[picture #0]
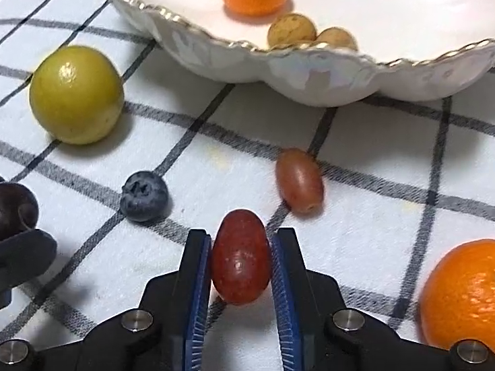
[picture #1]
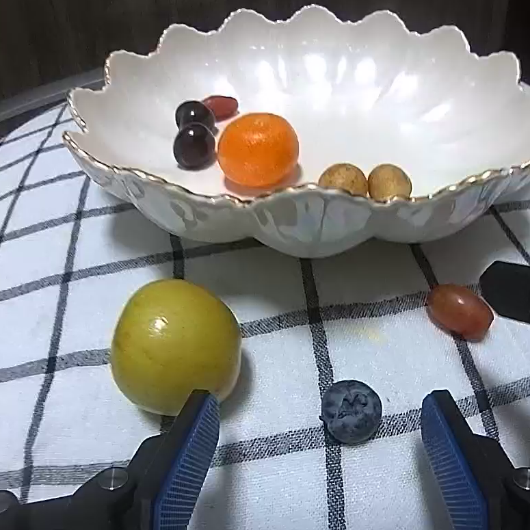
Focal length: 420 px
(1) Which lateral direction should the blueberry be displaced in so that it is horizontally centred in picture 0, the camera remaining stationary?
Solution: Right.
